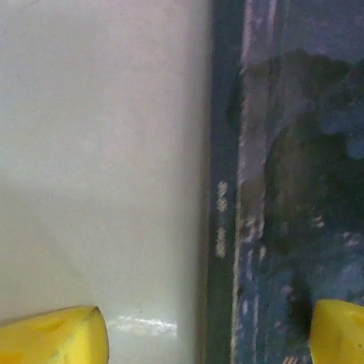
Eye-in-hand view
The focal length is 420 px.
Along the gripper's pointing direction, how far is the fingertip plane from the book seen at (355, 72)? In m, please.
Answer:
0.017 metres.
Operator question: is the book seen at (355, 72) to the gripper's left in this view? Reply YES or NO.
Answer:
NO
